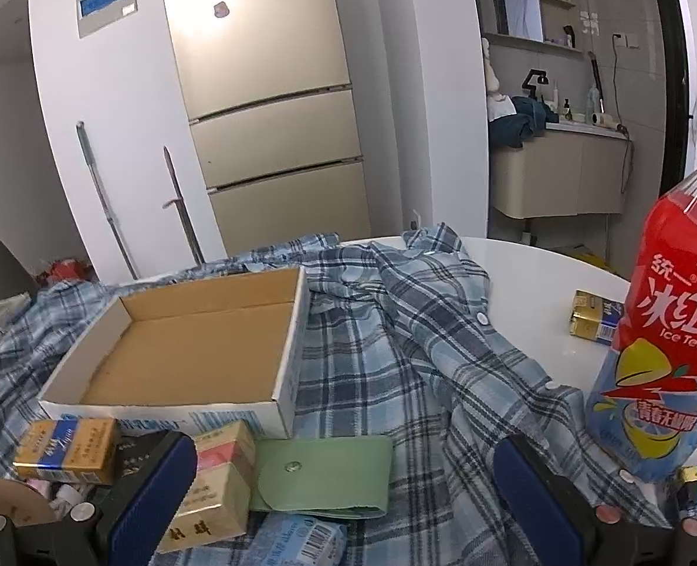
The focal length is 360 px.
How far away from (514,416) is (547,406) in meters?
0.06

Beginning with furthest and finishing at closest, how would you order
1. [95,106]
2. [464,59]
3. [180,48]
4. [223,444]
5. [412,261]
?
[95,106], [464,59], [180,48], [412,261], [223,444]

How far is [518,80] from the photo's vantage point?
4.777 ft

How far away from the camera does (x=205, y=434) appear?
20.2cm

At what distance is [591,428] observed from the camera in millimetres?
182

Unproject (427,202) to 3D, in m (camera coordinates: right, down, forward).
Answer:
(0.307, -0.320, 1.371)

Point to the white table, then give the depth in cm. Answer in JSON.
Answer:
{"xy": [537, 275], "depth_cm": 37.9}

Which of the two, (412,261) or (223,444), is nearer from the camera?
(223,444)

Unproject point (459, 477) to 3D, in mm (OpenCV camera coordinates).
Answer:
(61, 103, 168)

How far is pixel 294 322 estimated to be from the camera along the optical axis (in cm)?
27.7

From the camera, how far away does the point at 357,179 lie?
1161 millimetres

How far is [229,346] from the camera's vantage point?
32.5cm

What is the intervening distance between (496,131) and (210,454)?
1.38m

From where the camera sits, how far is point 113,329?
1.165 feet

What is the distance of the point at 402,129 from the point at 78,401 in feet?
4.99

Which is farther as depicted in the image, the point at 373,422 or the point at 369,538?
the point at 373,422

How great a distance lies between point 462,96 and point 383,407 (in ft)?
4.02

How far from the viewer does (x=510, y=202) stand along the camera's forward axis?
1.36m

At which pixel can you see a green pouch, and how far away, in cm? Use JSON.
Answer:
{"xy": [325, 480], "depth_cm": 17.5}

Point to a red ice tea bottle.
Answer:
(689, 316)
